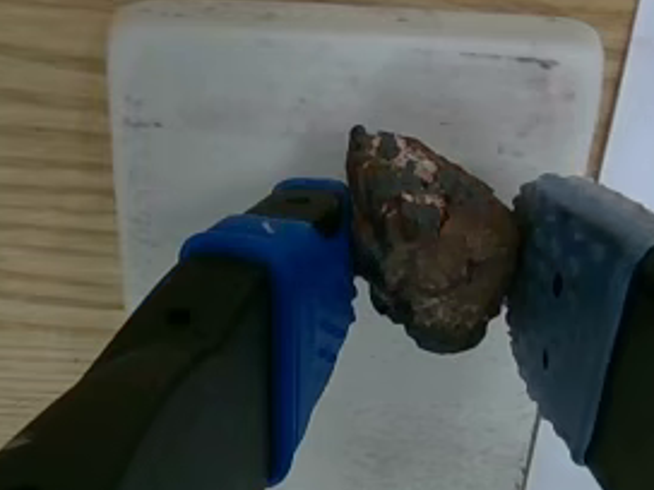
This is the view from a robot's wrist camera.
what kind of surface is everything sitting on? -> a light wood-grain surface
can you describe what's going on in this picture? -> a gripper with blue and greyish-blue finger pads is holding a rough, brownish lump that looks like a rock. below it is a white rectangular plate with a few dark marks, lying on a wood-grain surface. there's also something pale along the right edge.
Seen from the camera, which is farther off, the small brown mineral at (429, 241) or the spot at (109, 306)? -> The spot at (109, 306).
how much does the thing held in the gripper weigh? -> can't tell from a photo
From this vantage point, how far off is the white streak plate at (299, 114)? -> Roughly 11.7 centimeters.
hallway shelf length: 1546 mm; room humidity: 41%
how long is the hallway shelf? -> 1546 mm
